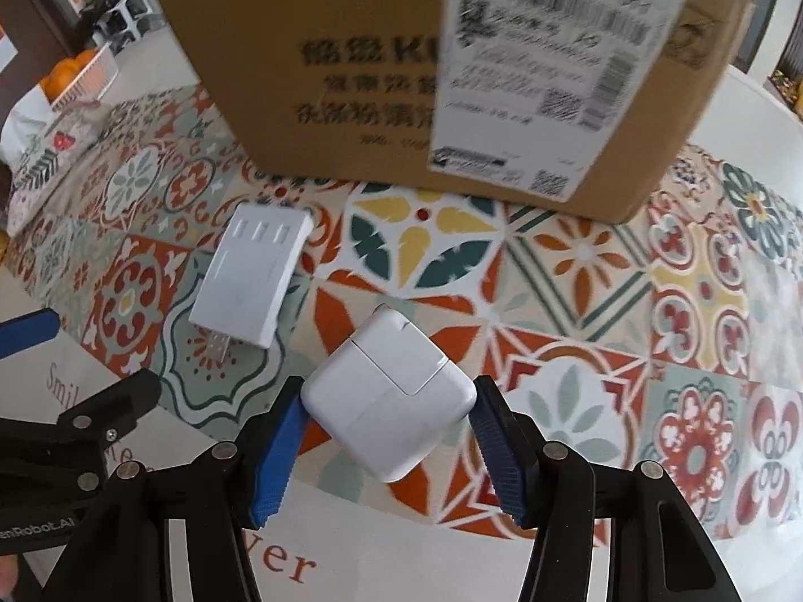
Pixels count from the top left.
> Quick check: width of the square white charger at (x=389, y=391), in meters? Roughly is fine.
roughly 0.04 meters
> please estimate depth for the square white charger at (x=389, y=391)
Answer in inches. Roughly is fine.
roughly 4 inches
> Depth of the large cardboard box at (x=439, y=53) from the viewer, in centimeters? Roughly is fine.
roughly 11 centimeters
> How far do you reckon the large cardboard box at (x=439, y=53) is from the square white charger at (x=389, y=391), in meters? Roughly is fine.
roughly 0.12 meters
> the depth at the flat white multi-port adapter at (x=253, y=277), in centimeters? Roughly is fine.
roughly 17 centimeters
